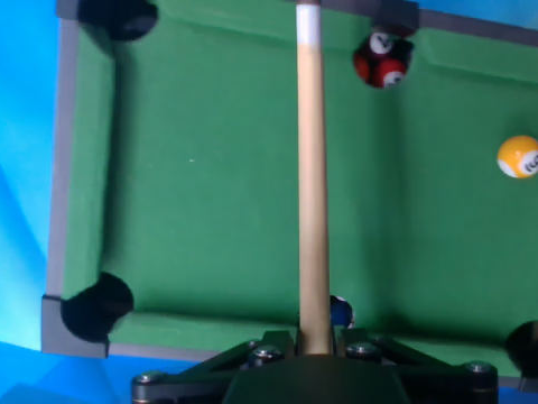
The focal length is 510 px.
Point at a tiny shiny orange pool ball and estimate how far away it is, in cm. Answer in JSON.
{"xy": [520, 155], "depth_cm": 29.6}
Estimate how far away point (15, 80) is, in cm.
32.9
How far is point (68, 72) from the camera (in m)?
0.266
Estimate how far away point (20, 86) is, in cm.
33.1
